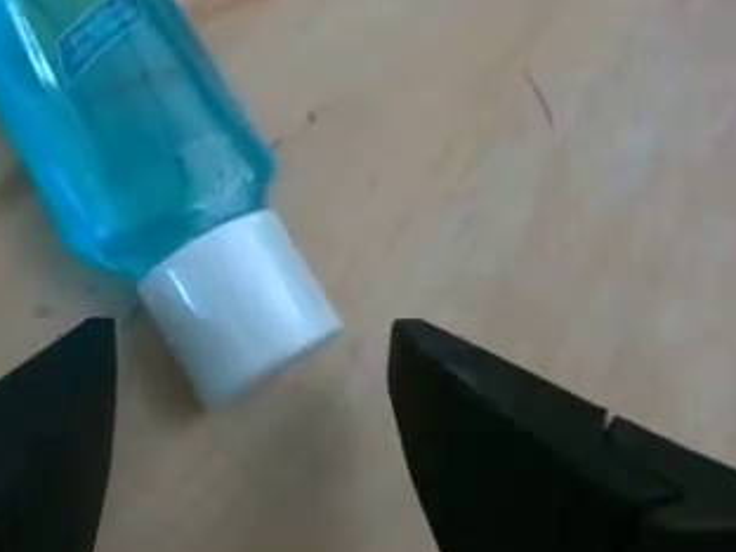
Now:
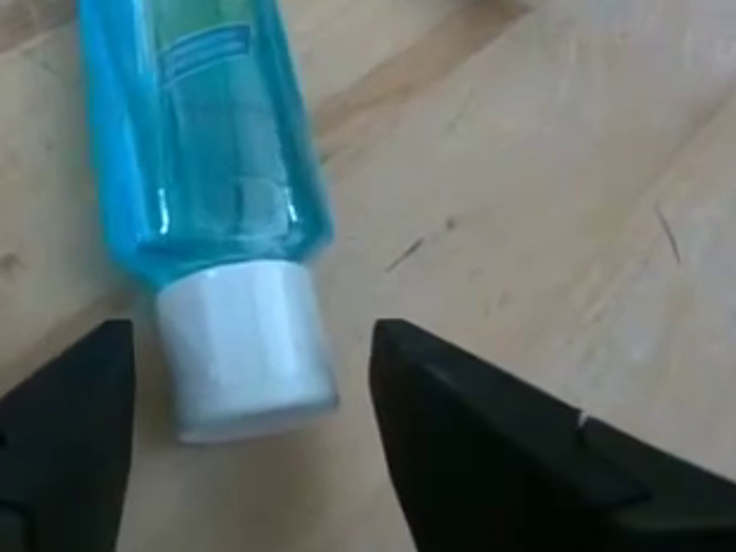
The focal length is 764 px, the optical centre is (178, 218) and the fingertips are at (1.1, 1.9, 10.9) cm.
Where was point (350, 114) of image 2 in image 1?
[199, 21]
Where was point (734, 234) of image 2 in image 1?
[606, 93]
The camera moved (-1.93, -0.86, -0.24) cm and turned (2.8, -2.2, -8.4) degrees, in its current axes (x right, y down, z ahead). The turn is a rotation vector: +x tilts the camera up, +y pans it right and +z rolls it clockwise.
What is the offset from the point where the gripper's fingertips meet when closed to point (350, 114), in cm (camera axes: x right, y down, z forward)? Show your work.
In image 1: (199, 21)
Lens distortion: small
Without the rotation = (199, 21) rotated by (-2.8, 2.2, 8.4) degrees = (254, 67)
Disparity in x = 254 - 350 = -96 px
Pixels from centre = 254 - 178 = 76 px
Depth = (focal length · move right - pixels from centre · move ahead) / disparity = (764 · (-1.93) - 76 · (-0.24)) / (-96) = (-1474.52 - (-18.24)) / (-96) = -1456.28 / (-96) = 15.2 cm
Right of the camera = (x - centre x) · depth / focal length = (350 - 178) · 15.2 / 764 = 3.4 cm
Down from the camera = (y - centre y) · depth / focal length = (114 - 218) · 15.2 / 764 = -2.1 cm
Offset = (right, down, depth) - fingertips = (3.4, -2.1, 15.2) - (1.1, 1.9, 10.9) = (2.3, -4.0, 4.3) cm
Between the fingers? no
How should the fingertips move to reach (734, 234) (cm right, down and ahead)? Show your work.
In image 1: (606, 93)
Lens distortion: small
Without the rotation = (606, 93) rotated by (-2.8, 2.2, 8.4) degrees = (654, 195)
Disparity in x = 654 - 734 = -80 px
Pixels from centre = 654 - 178 = 476 px
Depth = (focal length · move right - pixels from centre · move ahead) / disparity = (764 · (-1.93) - 476 · (-0.24)) / (-80) = (-1474.52 - (-114.24)) / (-80) = -1360.28 / (-80) = 17.0 cm
Right of the camera = (x - centre x) · depth / focal length = (734 - 178) · 17.0 / 764 = 12.4 cm
Down from the camera = (y - centre y) · depth / focal length = (234 - 218) · 17.0 / 764 = 0.4 cm
Offset = (right, down, depth) - fingertips = (12.4, 0.4, 17.0) - (1.1, 1.9, 10.9) = (11.3, -1.5, 6.1) cm
Between the fingers? no
